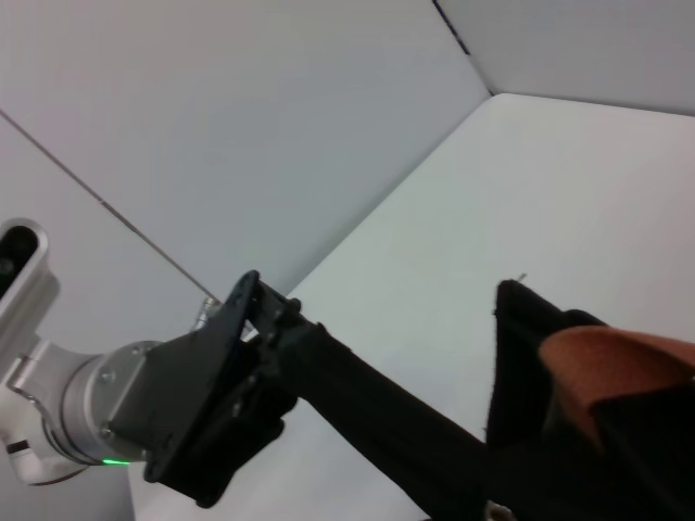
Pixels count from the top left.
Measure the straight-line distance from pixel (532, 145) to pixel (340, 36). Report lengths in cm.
24.1cm
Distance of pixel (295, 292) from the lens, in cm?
73.5cm
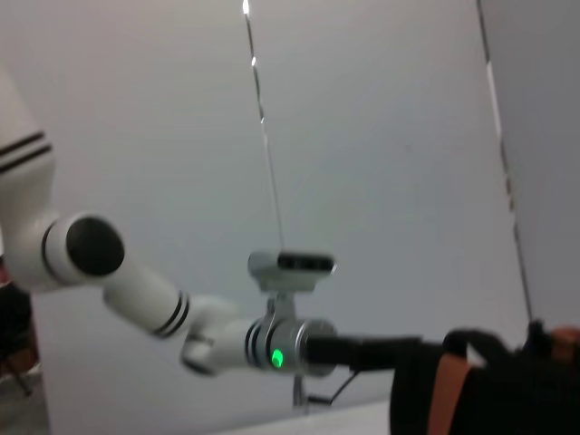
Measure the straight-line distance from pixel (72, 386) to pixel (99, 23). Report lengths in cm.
56.4cm
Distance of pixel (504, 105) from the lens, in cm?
94.0cm
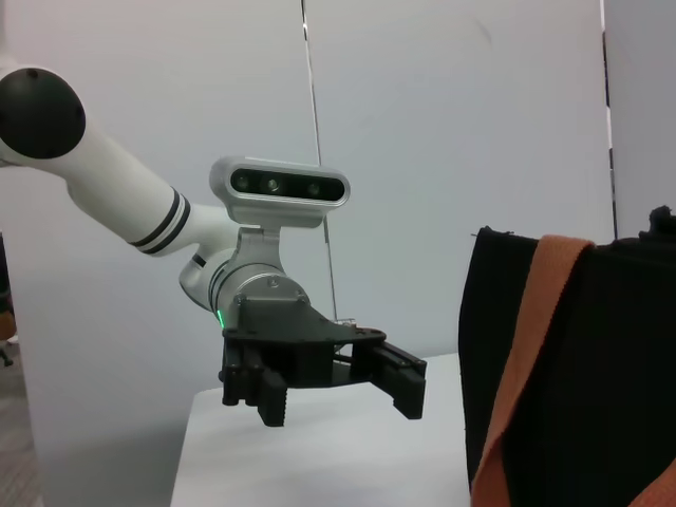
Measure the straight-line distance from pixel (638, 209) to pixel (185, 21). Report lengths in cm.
63.9cm
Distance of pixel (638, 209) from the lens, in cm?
87.3cm
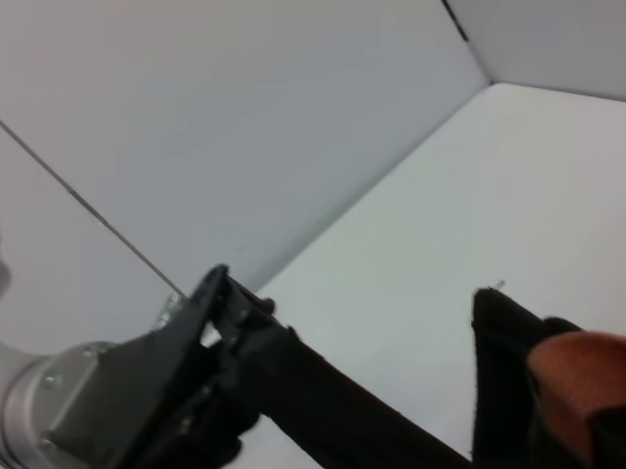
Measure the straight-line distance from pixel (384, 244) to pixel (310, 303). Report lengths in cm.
8.8cm
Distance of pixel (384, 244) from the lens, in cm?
64.2cm
